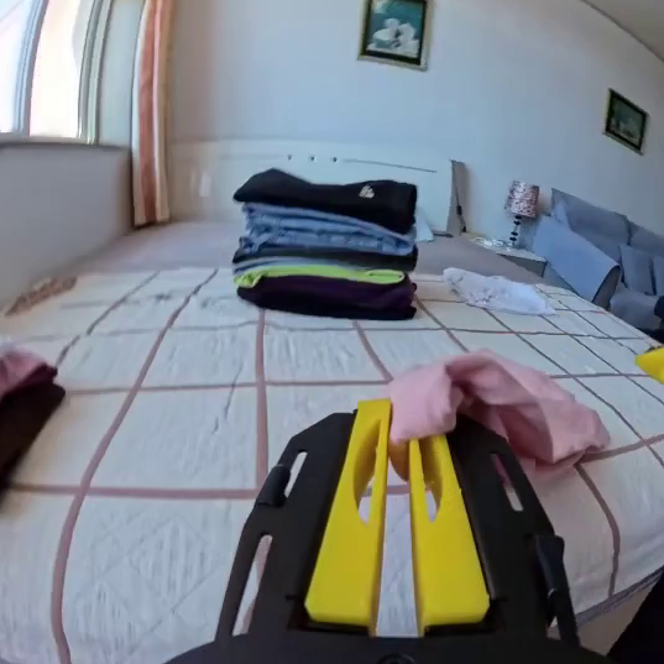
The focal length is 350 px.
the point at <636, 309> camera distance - 1.80m.
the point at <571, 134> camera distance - 2.18m.
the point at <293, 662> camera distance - 0.04m.
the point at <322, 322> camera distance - 0.70m.
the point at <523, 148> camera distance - 2.24m.
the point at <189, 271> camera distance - 1.03m.
